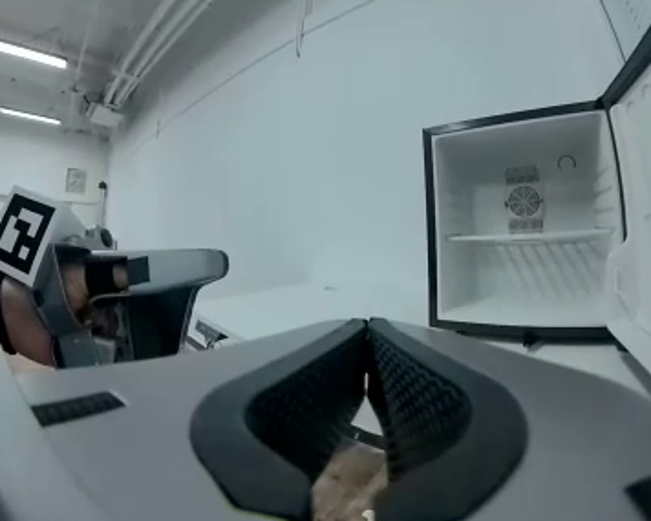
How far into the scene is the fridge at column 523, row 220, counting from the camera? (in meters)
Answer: I'd say 0.608 m.
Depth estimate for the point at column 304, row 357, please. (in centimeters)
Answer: 9.0 cm from the camera.
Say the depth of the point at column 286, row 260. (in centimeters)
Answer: Estimated at 149.6 cm.
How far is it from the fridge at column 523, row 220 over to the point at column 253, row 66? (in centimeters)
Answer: Best guess: 198.9 cm.
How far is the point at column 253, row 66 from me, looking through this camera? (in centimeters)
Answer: I'd estimate 167.6 cm.
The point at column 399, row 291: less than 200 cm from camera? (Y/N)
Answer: Y.
